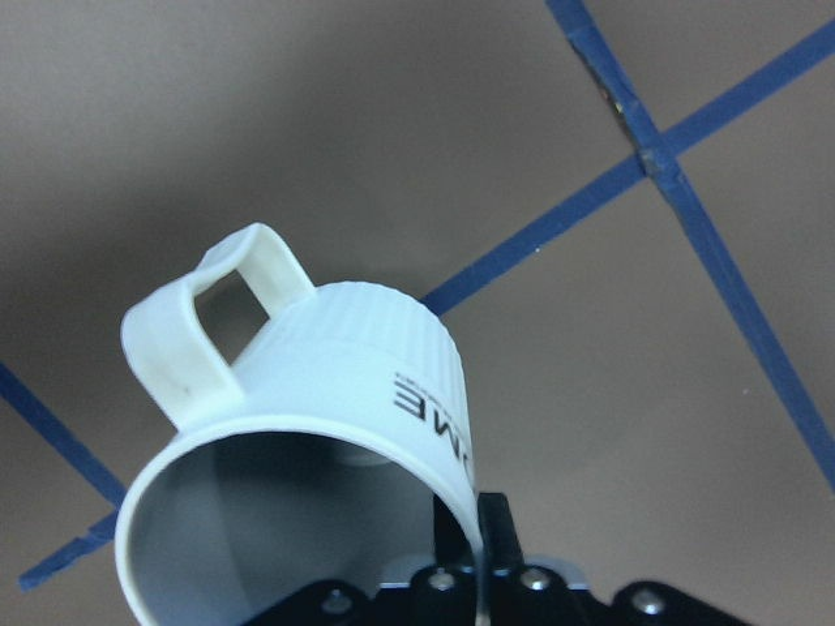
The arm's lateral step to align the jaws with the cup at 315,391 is 4 cm left.
